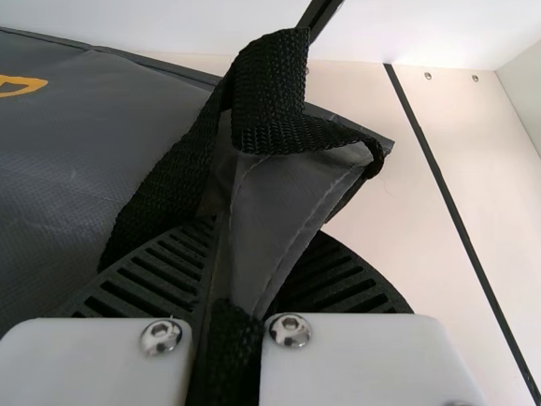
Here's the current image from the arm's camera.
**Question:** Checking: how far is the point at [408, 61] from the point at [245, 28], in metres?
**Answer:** 0.303 m

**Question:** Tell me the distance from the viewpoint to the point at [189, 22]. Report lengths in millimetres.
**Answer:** 369 mm

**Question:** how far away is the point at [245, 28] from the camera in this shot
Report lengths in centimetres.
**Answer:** 40.0 cm

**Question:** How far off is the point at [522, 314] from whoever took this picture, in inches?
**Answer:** 19.5 in

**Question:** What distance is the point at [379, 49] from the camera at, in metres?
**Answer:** 0.514 m

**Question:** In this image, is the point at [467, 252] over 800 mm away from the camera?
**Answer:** No

